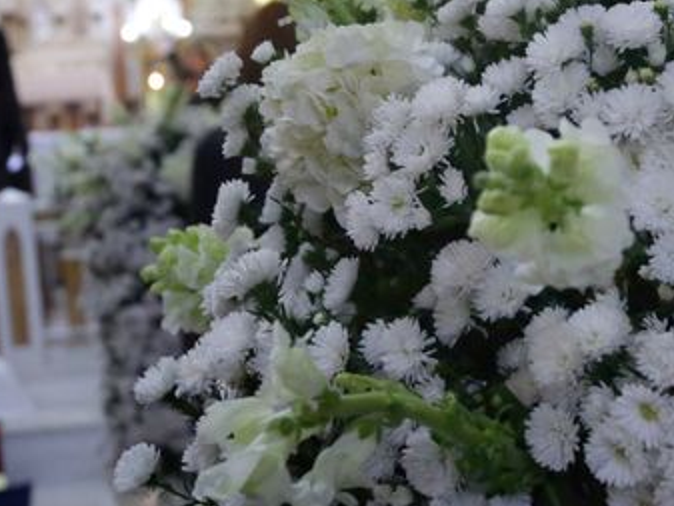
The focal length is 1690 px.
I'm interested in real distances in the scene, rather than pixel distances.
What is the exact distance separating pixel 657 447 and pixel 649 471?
0.02 m

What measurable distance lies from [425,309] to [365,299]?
5cm

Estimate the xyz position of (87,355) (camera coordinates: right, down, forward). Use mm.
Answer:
(-1158, 472, 7845)

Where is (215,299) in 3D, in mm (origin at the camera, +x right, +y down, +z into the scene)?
(-85, 32, 1183)

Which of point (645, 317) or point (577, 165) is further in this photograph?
point (645, 317)

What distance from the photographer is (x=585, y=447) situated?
96 cm

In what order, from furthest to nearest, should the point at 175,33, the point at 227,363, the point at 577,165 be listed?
the point at 175,33 → the point at 227,363 → the point at 577,165

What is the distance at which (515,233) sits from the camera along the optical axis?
31.8 inches

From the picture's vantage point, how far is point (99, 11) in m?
18.0

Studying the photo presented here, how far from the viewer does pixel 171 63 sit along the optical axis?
1052 centimetres

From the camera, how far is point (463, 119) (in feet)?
3.51

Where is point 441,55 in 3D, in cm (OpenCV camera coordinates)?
(7, -13, 115)

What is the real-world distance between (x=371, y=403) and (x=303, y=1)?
47cm

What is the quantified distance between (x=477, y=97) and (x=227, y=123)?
11.8 inches

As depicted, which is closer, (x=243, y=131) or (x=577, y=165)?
(x=577, y=165)

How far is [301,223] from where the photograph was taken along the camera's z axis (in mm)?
1209

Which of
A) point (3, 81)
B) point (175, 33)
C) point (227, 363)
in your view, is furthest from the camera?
point (175, 33)

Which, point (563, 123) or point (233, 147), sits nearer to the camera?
point (563, 123)

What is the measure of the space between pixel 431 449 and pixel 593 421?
0.10m

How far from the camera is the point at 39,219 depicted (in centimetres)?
773

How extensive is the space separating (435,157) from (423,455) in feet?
0.60

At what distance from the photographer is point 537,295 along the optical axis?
1.01 m

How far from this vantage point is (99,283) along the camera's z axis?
5.63 metres
